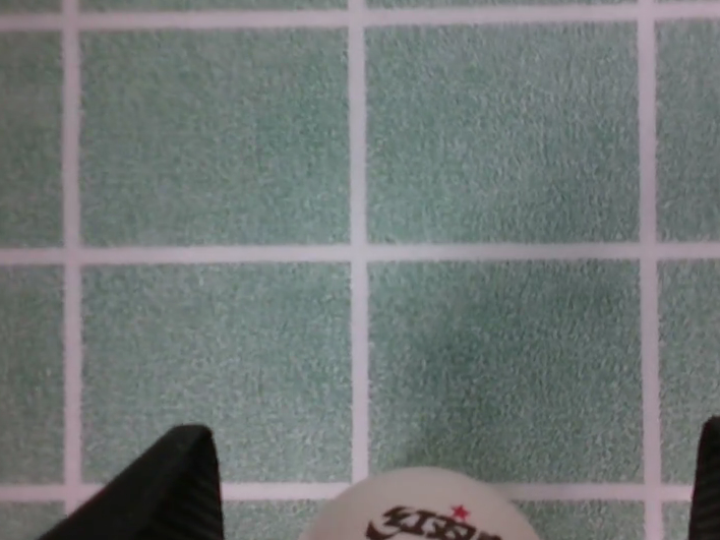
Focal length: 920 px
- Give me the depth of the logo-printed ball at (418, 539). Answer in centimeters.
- 11.8 centimeters from the camera.
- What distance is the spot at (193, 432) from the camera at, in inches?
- About 4.5 inches from the camera.
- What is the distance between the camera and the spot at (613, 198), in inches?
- I'd estimate 5.9 inches.
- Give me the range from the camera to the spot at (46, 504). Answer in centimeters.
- Maybe 15.9 centimeters.
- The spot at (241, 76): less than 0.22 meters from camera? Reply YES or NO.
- YES.
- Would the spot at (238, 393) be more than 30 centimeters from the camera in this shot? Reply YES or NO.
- NO.
